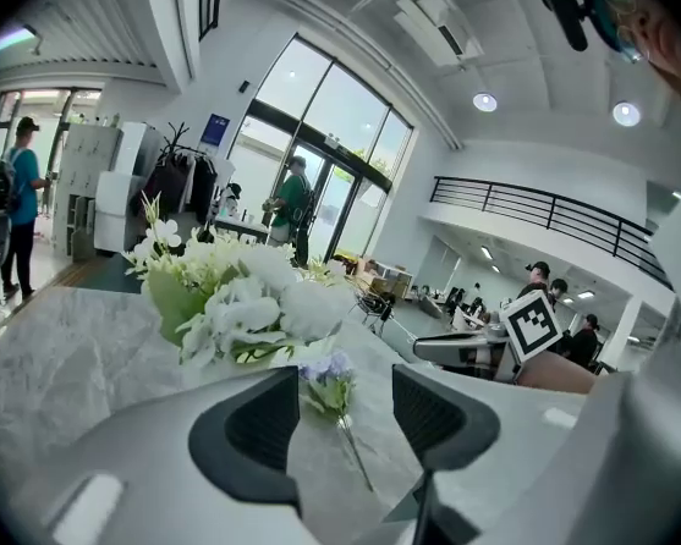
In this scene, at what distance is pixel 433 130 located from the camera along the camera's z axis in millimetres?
3904

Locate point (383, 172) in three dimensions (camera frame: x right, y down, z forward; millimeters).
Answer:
(1017, -2398, 4071)

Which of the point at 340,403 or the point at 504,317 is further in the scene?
the point at 340,403

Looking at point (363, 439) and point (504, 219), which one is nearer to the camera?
point (363, 439)

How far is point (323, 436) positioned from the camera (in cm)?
27.8

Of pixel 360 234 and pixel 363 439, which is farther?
pixel 360 234

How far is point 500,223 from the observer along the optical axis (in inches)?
124.82

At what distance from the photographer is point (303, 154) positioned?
3.095 metres

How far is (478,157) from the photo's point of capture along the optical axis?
367.9 cm

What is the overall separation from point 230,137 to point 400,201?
12.301 feet

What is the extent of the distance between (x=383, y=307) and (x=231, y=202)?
2.477m

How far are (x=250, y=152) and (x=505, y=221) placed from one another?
5.151 m

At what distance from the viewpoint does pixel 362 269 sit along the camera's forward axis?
158.96 inches

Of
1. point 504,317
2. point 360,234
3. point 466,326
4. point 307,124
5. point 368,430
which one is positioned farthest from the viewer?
point 360,234

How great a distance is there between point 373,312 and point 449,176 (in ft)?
15.611

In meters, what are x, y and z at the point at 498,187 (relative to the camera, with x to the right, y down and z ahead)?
(3.637, -1.997, 3.278)

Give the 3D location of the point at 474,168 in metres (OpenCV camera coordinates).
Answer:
(3.424, -2.706, 3.742)

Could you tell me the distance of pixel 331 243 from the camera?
13.282 feet

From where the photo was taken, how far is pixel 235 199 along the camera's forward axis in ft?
7.927

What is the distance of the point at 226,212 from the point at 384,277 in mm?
3400

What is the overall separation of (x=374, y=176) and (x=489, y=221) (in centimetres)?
279.1

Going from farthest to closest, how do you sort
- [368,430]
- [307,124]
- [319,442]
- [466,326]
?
[307,124]
[466,326]
[368,430]
[319,442]

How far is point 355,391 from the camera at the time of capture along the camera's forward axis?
1.379 ft
